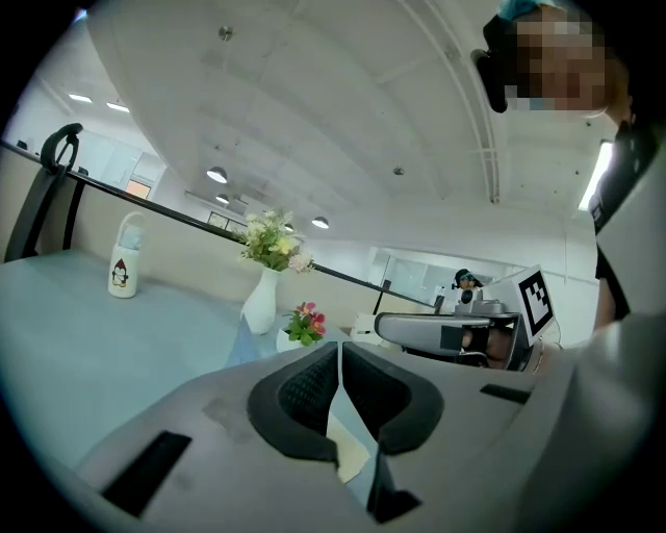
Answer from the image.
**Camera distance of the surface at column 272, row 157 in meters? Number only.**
3.61

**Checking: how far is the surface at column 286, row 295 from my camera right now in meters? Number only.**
0.73

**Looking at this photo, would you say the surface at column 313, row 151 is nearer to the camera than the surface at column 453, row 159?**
no

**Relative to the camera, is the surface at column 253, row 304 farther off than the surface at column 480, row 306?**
yes

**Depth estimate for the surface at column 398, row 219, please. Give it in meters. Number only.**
3.93

